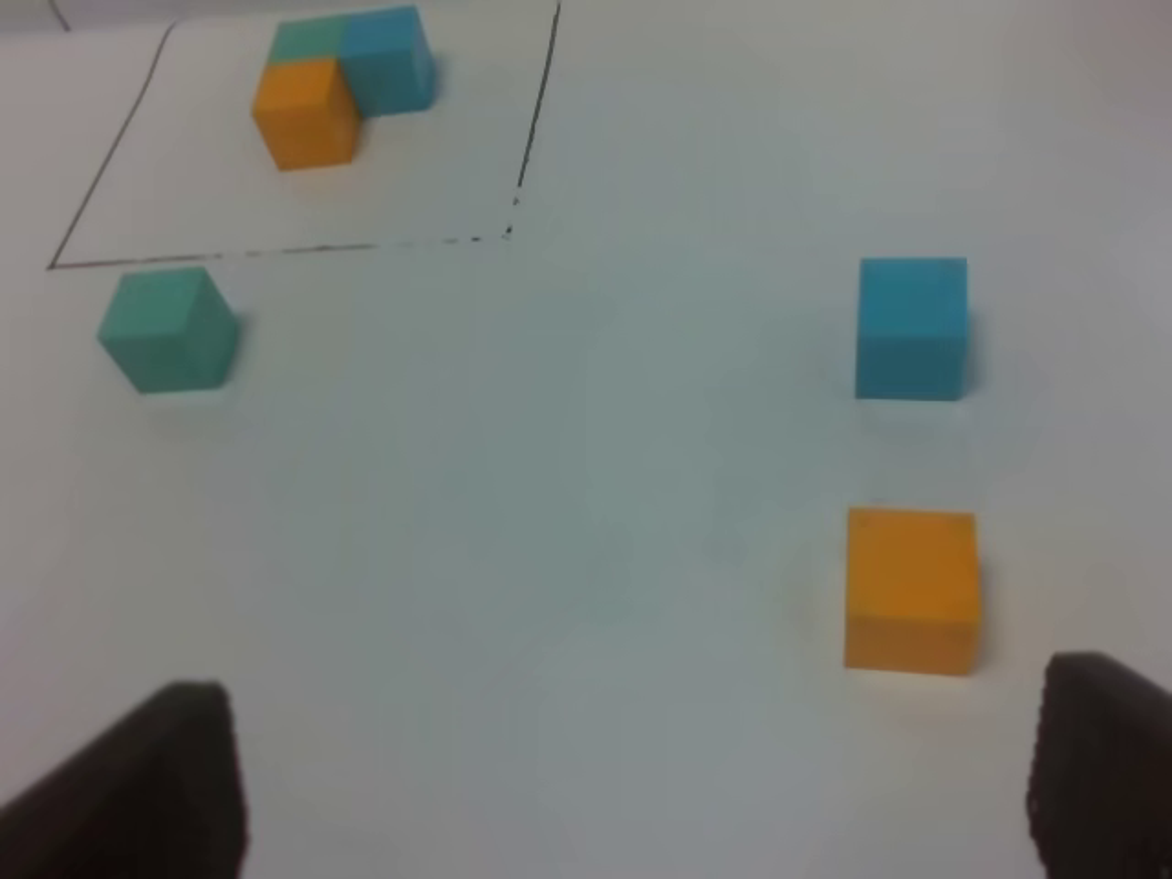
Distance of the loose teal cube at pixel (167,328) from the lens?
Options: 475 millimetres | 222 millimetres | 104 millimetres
475 millimetres
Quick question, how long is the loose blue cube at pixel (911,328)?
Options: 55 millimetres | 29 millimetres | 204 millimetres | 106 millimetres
55 millimetres
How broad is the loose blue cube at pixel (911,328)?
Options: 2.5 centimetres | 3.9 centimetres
3.9 centimetres
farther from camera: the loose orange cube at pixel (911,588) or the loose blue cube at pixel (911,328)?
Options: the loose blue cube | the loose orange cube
the loose blue cube
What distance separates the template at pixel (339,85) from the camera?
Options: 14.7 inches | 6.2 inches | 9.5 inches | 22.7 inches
22.7 inches
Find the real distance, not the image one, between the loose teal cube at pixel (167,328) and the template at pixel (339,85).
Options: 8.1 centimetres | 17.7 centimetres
17.7 centimetres
